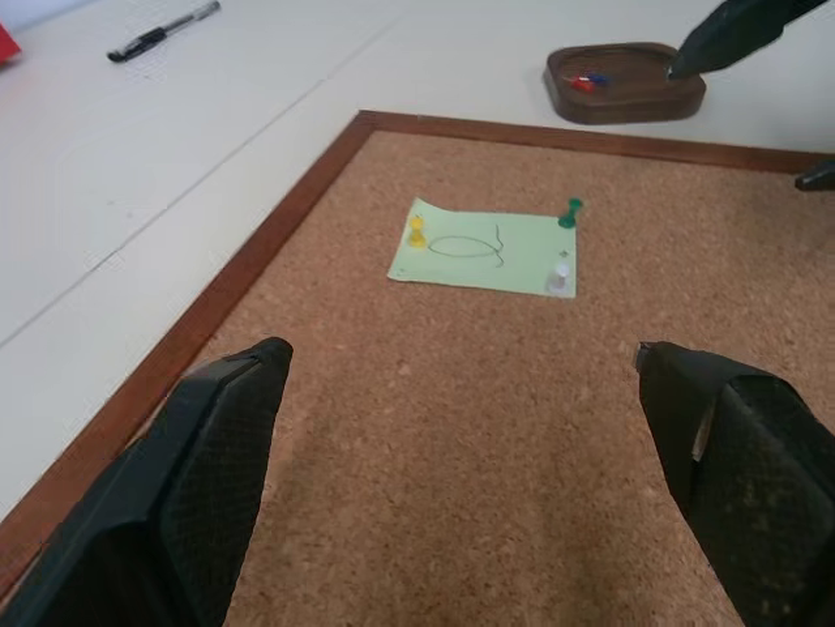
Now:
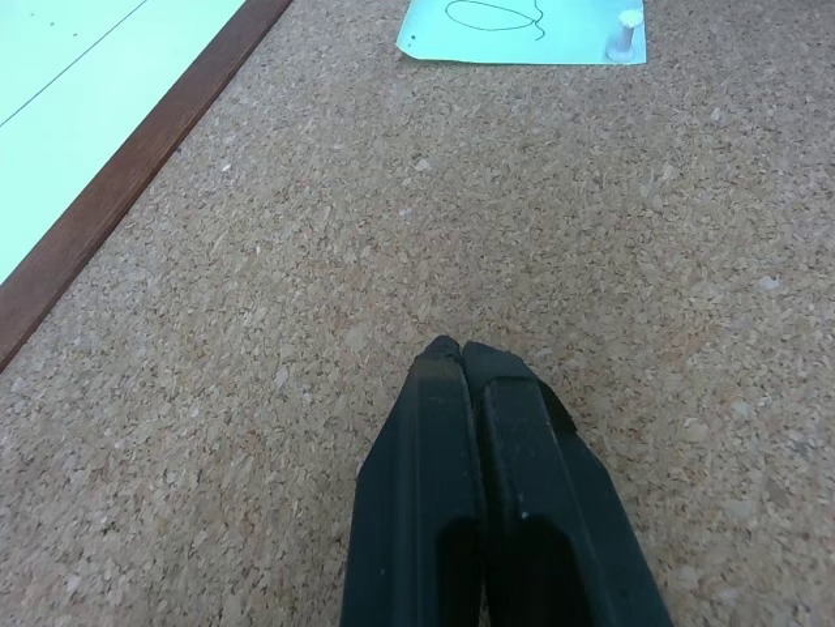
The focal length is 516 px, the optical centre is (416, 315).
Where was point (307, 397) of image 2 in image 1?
[306, 565]
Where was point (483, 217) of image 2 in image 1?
[447, 420]
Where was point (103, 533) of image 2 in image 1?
out of view
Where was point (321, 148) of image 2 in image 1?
[328, 347]
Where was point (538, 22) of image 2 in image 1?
[499, 252]
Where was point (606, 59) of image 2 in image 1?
[546, 291]
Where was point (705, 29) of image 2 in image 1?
[619, 273]
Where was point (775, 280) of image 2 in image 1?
[654, 490]
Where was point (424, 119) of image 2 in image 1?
[408, 330]
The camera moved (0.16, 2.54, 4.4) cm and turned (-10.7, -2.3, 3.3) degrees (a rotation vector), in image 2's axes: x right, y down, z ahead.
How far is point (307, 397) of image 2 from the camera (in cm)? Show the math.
Match in image 1: (306, 565)
Lens distortion: small
Corrected for the turn = (306, 565) rotated by (10.7, 2.3, -3.3) degrees = (345, 458)
Disparity in y = 458 - 397 = 61 px
Pixels from centre = 458 - 315 = 143 px
Depth = (focal length * move down - pixels from centre * move ahead) / disparity = (516 * 2.54 - 143 * 4.4) / 61 = (1310.64 - 629.2) / 61 = 681.44 / 61 = 11.2 cm
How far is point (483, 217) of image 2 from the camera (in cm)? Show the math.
Match in image 1: (447, 420)
Lens distortion: small
Corrected for the turn = (447, 420) rotated by (10.7, 2.3, -3.3) degrees = (470, 320)
Disparity in y = 320 - 217 = 103 px
Pixels from centre = 320 - 315 = 5 px
Depth = (focal length * move down - pixels from centre * move ahead) / disparity = (516 * 2.54 - 5 * 4.4) / 103 = (1310.64 - 22) / 103 = 1288.64 / 103 = 12.5 cm
